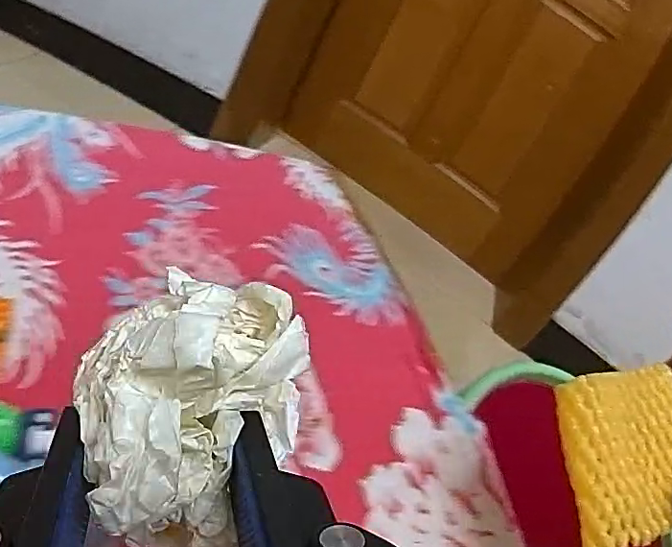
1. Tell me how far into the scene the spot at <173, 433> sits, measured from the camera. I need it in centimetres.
about 10.3 centimetres
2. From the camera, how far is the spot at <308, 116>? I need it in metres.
about 1.658 metres
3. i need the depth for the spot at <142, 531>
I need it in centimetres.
about 10.0 centimetres
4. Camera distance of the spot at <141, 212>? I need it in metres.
about 0.329 metres
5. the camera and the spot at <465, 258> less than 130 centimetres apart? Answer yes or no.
no
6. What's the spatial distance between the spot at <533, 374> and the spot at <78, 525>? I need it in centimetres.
about 41.6 centimetres
